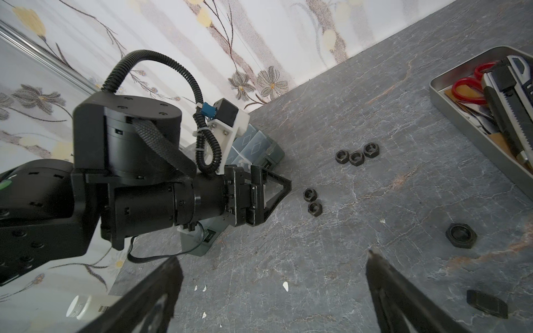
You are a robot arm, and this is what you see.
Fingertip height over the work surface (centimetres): 19.2
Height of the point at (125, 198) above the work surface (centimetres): 23.2
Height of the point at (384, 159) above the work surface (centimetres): 0.0
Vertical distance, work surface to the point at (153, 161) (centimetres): 23.7
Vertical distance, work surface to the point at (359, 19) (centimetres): 4.9
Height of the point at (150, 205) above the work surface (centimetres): 21.3
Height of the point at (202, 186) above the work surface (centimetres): 17.6
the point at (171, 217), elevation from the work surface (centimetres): 18.9
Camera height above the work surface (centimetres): 27.6
